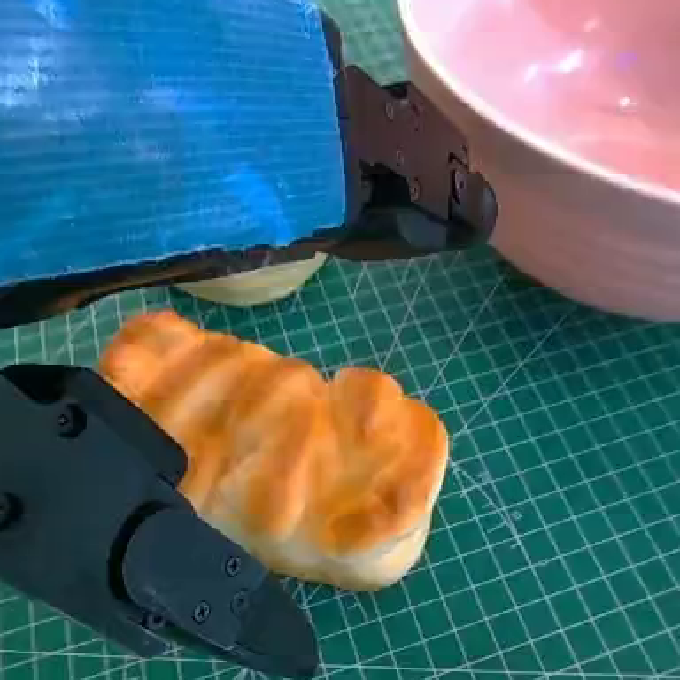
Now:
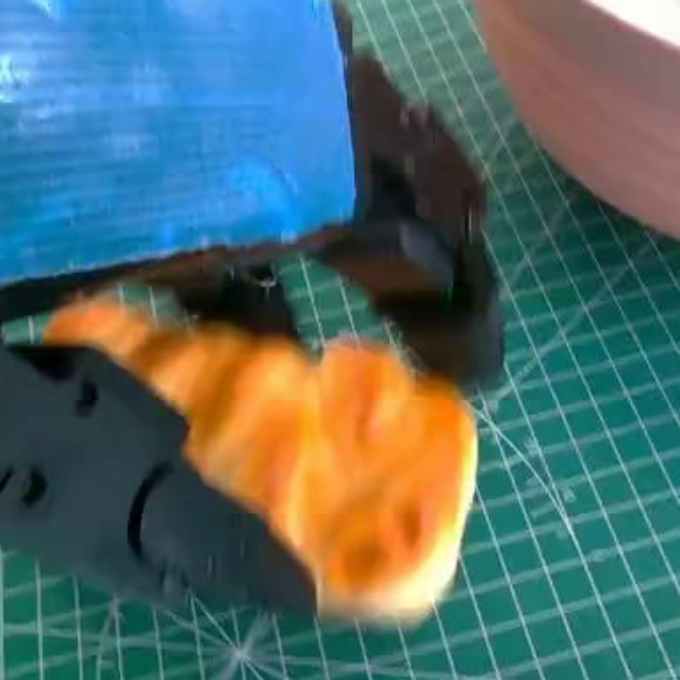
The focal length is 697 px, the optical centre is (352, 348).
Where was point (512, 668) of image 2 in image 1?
[480, 659]
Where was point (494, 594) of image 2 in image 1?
[461, 596]
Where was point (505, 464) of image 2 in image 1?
[463, 492]
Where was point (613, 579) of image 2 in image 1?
[556, 581]
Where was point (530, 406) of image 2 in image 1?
[481, 445]
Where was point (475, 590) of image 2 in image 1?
[445, 595]
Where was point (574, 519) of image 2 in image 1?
[522, 534]
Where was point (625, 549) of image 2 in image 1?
[565, 555]
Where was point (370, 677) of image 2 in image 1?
[363, 675]
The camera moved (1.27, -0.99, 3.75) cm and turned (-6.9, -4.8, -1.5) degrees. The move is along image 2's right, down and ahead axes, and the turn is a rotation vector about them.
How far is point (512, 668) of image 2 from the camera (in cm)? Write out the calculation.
In image 1: (480, 659)
Lens distortion: small
With the camera's turn undone = (480, 659) rotated by (6.9, 4.8, 1.5) degrees = (527, 571)
Disparity in y = 571 − 668 = -97 px
Pixels from centre = 571 − 348 = 223 px
Depth = (focal length × move down − pixels from centre × move ahead) / disparity = (697 × (-0.99) − 223 × 3.75) / (-97) = (-690.03 − 836.25) / (-97) = -1526.28 / (-97) = 15.7 cm
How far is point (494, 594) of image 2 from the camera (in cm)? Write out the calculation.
In image 1: (461, 596)
Lens distortion: small
With the camera's turn undone = (461, 596) rotated by (6.9, 4.8, 1.5) degrees = (512, 511)
Disparity in y = 511 − 594 = -83 px
Pixels from centre = 511 − 348 = 163 px
Depth = (focal length × move down − pixels from centre × move ahead) / disparity = (697 × (-0.99) − 163 × 3.75) / (-83) = (-690.03 − 611.25) / (-83) = -1301.28 / (-83) = 15.7 cm
